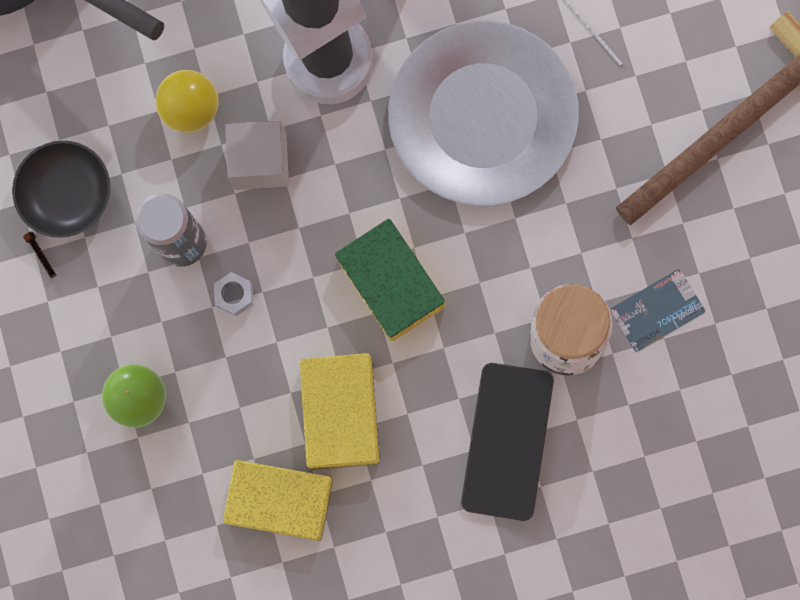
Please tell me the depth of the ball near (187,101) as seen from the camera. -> 1.95 m
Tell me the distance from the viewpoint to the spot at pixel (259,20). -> 2.03 m
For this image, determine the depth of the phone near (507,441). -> 1.93 m
